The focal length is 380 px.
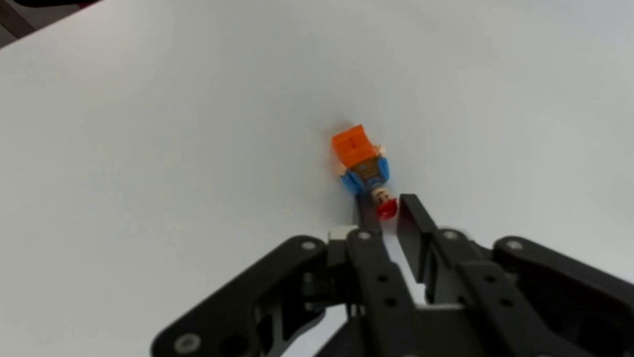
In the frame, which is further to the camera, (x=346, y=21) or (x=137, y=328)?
(x=346, y=21)

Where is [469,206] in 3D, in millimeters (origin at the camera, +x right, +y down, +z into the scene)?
(71, 13, 180)

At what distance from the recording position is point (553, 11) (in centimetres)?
20.0

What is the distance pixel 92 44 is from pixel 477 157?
0.197 meters

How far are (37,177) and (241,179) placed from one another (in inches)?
3.67

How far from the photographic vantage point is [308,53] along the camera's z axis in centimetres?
19.3

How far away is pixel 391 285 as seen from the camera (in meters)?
0.095

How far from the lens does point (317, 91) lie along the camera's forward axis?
189mm

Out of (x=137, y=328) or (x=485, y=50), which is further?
(x=485, y=50)

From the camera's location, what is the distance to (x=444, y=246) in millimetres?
123

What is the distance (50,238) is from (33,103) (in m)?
0.065

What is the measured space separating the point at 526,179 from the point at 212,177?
149 millimetres

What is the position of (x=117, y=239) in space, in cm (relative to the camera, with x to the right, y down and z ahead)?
(-9.0, 2.7, 17.3)

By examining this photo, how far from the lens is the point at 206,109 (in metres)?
0.186

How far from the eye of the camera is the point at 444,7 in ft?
0.654

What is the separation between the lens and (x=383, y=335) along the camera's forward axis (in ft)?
0.249

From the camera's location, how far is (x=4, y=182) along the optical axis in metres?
0.177

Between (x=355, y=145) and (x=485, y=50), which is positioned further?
(x=485, y=50)

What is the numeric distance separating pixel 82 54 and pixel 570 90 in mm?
243

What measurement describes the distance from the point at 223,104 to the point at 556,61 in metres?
0.168

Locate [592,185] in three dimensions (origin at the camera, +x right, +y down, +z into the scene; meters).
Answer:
(0.131, 0.003, 0.183)
